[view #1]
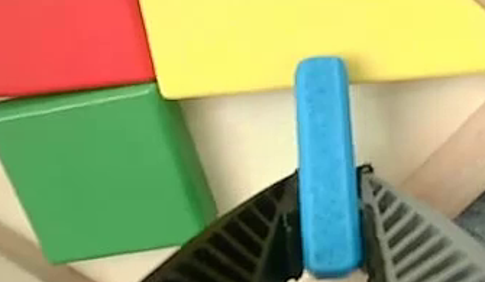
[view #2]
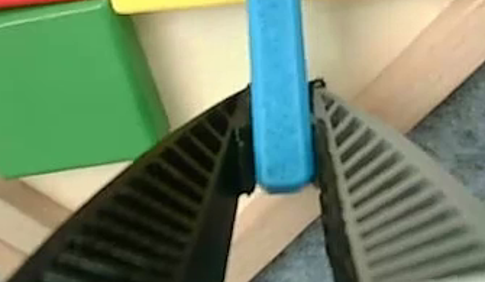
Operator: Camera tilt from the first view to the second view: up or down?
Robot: Down
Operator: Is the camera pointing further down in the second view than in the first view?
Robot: Yes
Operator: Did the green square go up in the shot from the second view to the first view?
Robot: No
